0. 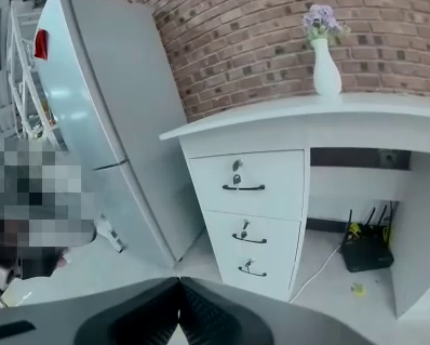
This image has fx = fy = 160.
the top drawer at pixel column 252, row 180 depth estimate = 424 millimetres
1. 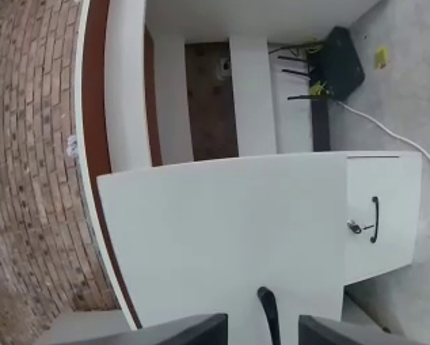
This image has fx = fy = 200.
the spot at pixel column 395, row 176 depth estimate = 379 millimetres
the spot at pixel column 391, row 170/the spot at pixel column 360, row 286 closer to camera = the spot at pixel column 391, row 170
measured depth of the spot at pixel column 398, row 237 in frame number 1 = 379 millimetres
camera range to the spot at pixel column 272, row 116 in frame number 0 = 287 millimetres
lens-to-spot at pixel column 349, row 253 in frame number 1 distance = 381 millimetres
